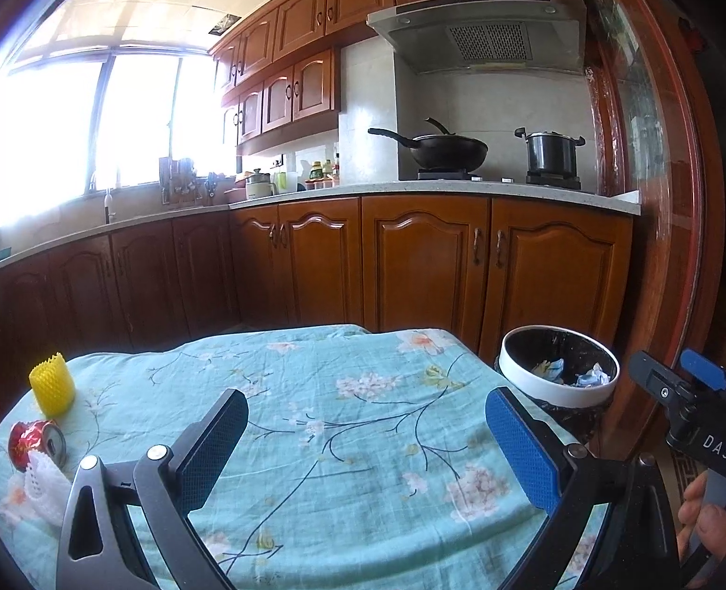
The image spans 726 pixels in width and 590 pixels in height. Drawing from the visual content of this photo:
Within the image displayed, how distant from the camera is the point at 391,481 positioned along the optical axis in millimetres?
210

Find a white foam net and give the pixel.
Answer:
(46, 484)

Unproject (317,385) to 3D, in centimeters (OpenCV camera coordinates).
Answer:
(-5.9, 11.6, 36.1)

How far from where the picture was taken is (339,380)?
0.370 m

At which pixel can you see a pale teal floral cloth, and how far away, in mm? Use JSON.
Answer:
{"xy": [363, 409], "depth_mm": 313}

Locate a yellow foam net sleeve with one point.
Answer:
[53,385]

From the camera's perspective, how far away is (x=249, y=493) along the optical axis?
19.2 centimetres

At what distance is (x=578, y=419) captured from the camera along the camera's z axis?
27.0 centimetres

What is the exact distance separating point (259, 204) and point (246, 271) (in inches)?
15.15

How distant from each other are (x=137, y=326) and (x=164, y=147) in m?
1.318

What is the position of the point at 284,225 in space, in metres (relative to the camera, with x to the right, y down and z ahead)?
(-0.349, -0.312, 1.244)

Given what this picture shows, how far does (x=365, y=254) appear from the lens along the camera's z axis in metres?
1.047

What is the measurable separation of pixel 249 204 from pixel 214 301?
1.862ft

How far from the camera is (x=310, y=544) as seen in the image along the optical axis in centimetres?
14.9

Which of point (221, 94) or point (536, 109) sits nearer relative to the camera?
point (536, 109)

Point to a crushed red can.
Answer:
[37,445]

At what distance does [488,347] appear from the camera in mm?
873

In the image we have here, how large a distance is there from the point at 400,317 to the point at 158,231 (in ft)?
4.027

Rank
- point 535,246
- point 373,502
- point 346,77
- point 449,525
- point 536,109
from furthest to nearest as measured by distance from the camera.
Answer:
point 346,77
point 536,109
point 535,246
point 373,502
point 449,525

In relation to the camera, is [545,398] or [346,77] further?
[346,77]

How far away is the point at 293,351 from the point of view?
1.493ft
